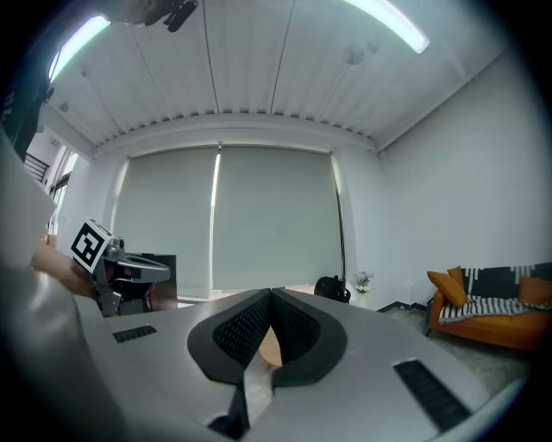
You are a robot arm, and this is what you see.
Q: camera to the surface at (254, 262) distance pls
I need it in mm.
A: 1460
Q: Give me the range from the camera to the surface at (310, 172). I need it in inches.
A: 68.9
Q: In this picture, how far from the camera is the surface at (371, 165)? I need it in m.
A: 1.733
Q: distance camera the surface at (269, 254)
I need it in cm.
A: 150.0
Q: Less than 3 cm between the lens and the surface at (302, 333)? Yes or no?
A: no
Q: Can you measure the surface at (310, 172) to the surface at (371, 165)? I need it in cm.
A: 111.4
